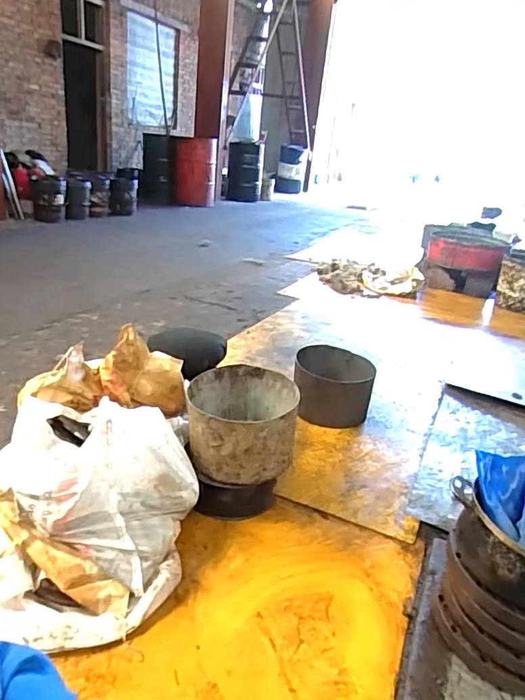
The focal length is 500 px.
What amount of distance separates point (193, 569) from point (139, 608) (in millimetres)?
162

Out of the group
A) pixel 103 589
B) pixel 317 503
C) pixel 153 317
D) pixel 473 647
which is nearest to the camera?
pixel 473 647

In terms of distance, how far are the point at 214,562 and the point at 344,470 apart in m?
0.511

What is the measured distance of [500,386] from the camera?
2.064 m

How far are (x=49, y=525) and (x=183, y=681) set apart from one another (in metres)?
0.384

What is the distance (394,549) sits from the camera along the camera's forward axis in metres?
1.218

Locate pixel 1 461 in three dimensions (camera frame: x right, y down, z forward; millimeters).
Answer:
(-539, 230, 1037)

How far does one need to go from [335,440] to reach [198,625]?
786 millimetres

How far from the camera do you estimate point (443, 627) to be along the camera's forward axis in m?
0.961

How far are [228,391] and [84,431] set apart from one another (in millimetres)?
418

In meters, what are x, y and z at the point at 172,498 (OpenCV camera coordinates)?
(-0.206, 0.338, 1.141)

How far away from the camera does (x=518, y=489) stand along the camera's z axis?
3.112 ft

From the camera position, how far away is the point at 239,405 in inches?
57.63

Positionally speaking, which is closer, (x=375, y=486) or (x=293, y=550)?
(x=293, y=550)

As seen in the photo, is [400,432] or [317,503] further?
[400,432]

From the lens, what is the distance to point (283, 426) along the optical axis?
121.0 cm

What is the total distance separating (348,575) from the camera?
3.713ft

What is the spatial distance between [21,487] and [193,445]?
0.406 m

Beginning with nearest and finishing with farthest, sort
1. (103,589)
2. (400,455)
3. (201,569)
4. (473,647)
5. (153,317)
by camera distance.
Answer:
(473,647), (103,589), (201,569), (400,455), (153,317)

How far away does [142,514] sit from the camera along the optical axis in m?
1.089

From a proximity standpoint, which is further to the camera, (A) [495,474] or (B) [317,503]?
(B) [317,503]

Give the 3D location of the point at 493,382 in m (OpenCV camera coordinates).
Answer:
(0.975, 0.136, 2.116)

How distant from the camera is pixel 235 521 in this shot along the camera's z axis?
127.4 centimetres
